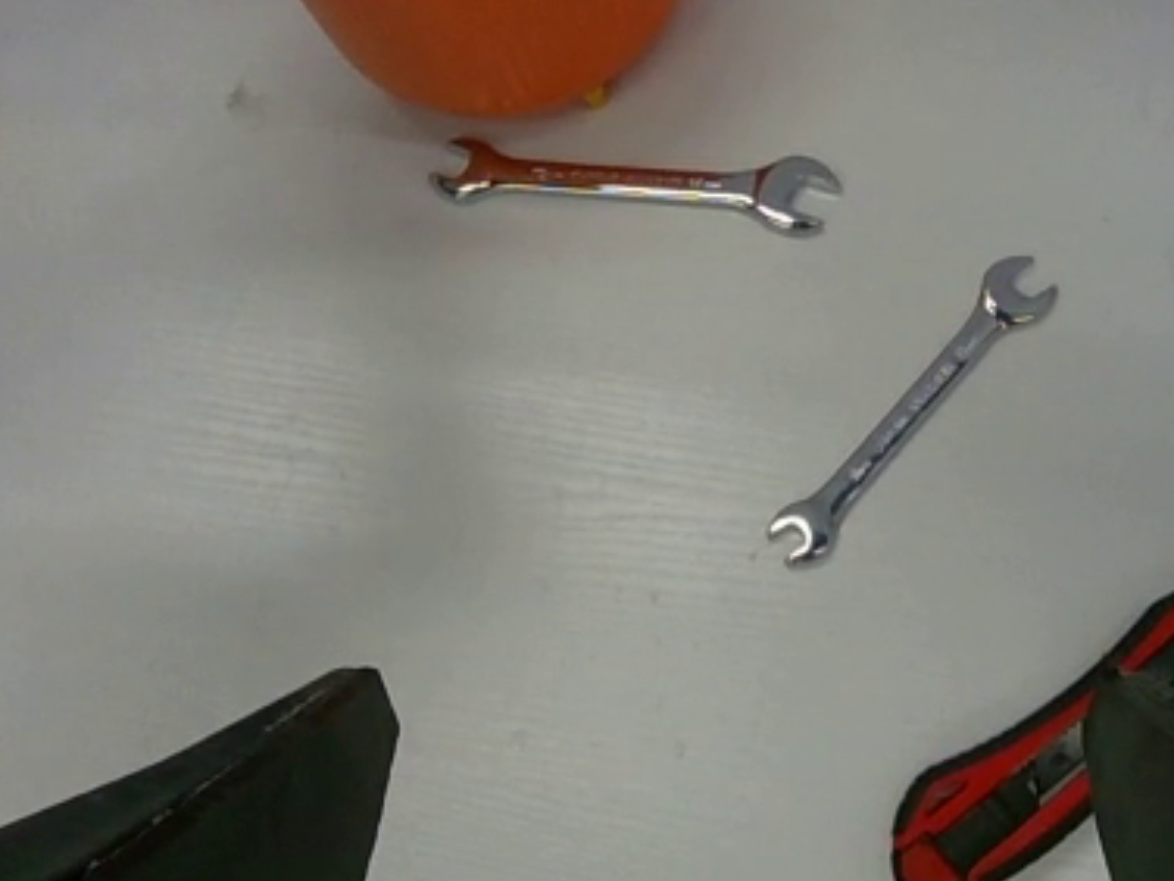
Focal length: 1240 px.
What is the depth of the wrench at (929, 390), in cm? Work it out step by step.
Physical size ≈ 11.3 cm
Edges: (798, 535), (1018, 292)
Size in the image = √((1018 − 798)² + (535 − 292)²) = 328 px
Depth = focal length × physical size / size in the image = 1240 × 11.3 / 328 = 42.7 cm
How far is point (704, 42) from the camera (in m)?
0.463
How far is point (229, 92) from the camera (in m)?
0.477
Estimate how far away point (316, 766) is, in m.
0.125
